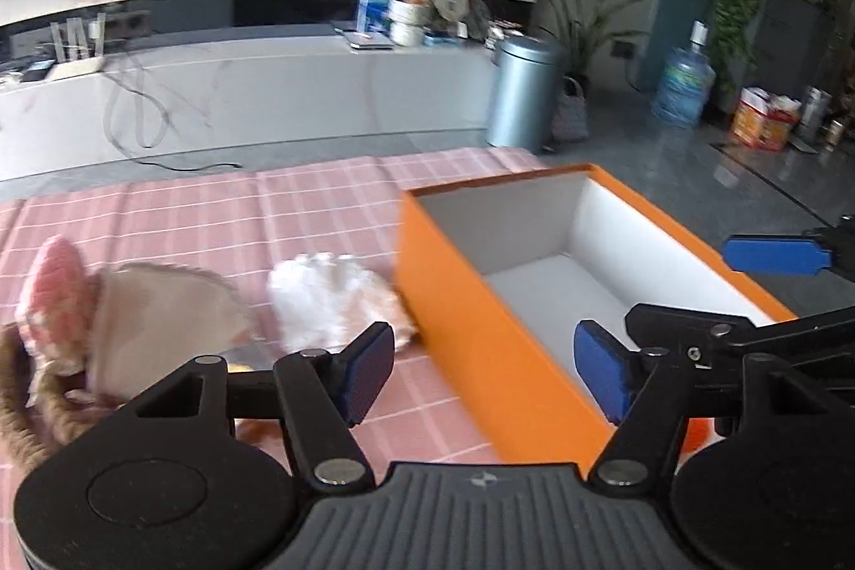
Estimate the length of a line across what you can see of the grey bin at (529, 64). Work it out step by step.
Real span ≈ 22.1 cm
Edge pixels: (495, 90), (557, 98)
Span in the image = √((557 - 495)² + (98 - 90)²) = 63 px
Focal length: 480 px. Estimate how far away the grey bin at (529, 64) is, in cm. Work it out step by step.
Depth = focal length × real span / span in the image = 480 × 22.1 / 63 = 168.4 cm
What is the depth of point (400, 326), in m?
0.37
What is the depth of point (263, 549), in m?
0.04
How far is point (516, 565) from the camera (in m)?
0.05
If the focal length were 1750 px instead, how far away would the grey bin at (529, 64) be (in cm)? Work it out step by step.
Depth = focal length × real span / span in the image = 1750 × 22.1 / 63 = 613.9 cm
